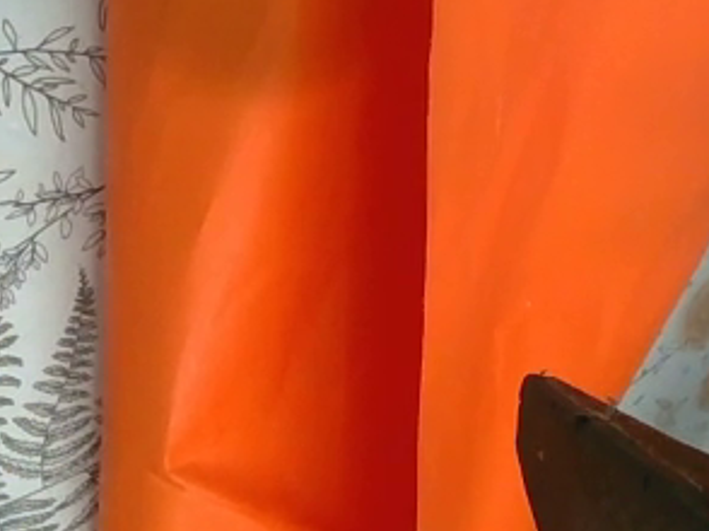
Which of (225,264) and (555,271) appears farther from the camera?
(555,271)

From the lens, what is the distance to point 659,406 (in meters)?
0.38

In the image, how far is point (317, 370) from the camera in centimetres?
22.3

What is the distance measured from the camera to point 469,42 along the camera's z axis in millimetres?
183

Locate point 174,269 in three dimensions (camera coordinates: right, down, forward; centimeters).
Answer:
(-3.8, 0.1, 19.4)

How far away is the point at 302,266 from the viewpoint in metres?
0.21

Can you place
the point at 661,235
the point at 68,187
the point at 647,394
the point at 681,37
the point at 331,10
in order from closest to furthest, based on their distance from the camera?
1. the point at 331,10
2. the point at 68,187
3. the point at 681,37
4. the point at 661,235
5. the point at 647,394

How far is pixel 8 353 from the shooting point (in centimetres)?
20.9

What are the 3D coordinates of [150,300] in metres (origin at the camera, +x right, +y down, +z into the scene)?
(-0.044, 0.007, 0.198)

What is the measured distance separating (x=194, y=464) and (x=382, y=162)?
81mm

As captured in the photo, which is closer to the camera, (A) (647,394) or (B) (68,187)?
(B) (68,187)

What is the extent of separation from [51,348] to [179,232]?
51 mm

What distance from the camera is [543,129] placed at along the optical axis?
224 mm

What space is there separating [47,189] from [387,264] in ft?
0.26

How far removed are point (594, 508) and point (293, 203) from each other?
0.10 meters

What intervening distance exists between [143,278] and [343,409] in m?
0.06

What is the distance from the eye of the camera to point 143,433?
21.0 centimetres

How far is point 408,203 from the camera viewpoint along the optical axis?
21.0 cm

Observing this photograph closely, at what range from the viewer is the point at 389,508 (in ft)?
0.81

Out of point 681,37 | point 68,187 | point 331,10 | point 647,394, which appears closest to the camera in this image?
point 331,10

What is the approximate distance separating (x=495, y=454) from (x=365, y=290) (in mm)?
65

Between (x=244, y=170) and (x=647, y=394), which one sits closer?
(x=244, y=170)

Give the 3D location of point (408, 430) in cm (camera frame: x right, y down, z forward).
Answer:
(1.3, 4.1, 23.9)
